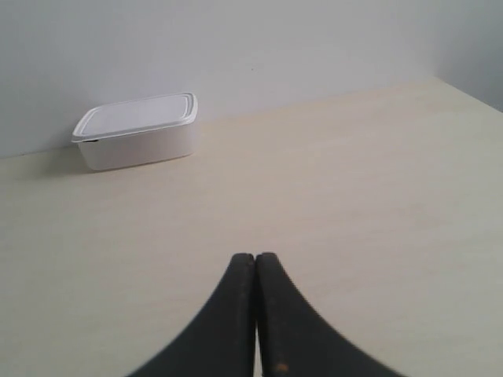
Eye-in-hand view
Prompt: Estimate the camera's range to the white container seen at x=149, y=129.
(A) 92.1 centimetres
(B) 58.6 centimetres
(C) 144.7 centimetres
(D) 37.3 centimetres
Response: B

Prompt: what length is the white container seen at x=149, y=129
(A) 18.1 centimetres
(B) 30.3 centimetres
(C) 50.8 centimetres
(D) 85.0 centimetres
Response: A

